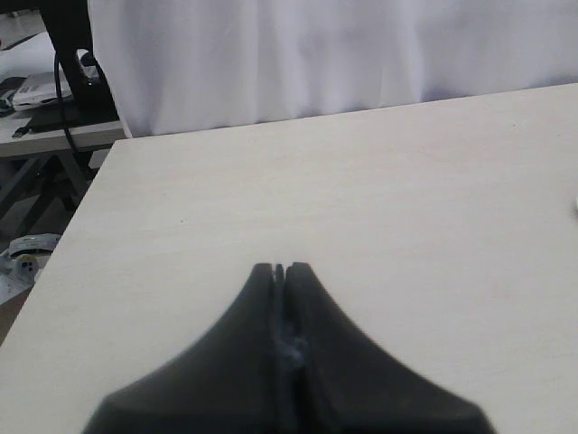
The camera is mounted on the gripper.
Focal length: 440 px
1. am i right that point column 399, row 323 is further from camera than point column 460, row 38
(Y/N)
N.
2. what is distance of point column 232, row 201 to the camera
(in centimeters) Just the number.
51.1
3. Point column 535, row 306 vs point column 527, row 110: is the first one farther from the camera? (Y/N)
N.
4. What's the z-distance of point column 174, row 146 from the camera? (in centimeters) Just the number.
65.8
